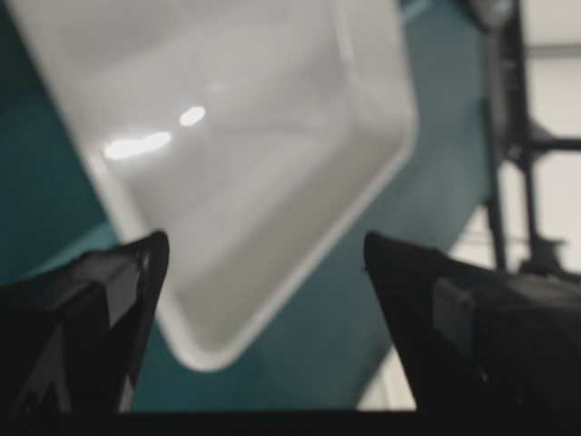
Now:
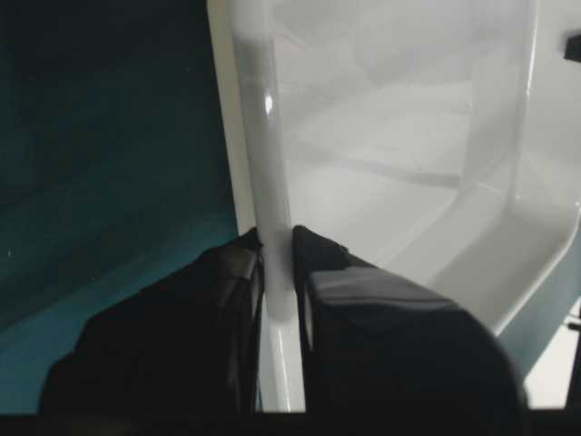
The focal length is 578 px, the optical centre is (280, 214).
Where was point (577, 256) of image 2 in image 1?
[436, 173]
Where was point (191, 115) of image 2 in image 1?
[20, 77]
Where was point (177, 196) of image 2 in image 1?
[23, 136]
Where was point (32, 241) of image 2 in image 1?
out of view
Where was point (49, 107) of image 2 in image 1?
out of view
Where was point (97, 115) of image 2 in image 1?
out of view
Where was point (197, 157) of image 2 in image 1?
[33, 107]
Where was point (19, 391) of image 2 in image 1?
out of view
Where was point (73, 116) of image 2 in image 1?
out of view
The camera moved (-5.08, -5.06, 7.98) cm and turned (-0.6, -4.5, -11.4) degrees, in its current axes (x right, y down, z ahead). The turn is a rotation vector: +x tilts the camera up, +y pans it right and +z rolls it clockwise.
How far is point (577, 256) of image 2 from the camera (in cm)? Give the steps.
In image 1: (436, 173)
Lens distortion: small
Corrected for the turn = (436, 173) rotated by (0.6, 4.5, 11.4) degrees = (491, 203)
Parallax in x = 491 - 577 = -86 px
Pixels from centre = 491 - 280 = 211 px
Depth = (focal length * move right - pixels from centre * move ahead) / parallax = (578 * (-5.08) - 211 * 7.98) / (-86) = (-2936.24 - 1683.78) / (-86) = -4620.02 / (-86) = 53.7 cm
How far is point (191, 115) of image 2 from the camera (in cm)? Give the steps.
In image 1: (20, 77)
Lens distortion: small
Corrected for the turn = (20, 77) rotated by (0.6, 4.5, 11.4) degrees = (103, 32)
Parallax in x = 103 - 191 = -88 px
Pixels from centre = 103 - 280 = -177 px
Depth = (focal length * move right - pixels from centre * move ahead) / parallax = (578 * (-5.08) - (-177) * 7.98) / (-88) = (-2936.24 - (-1412.46)) / (-88) = -1523.78 / (-88) = 17.3 cm
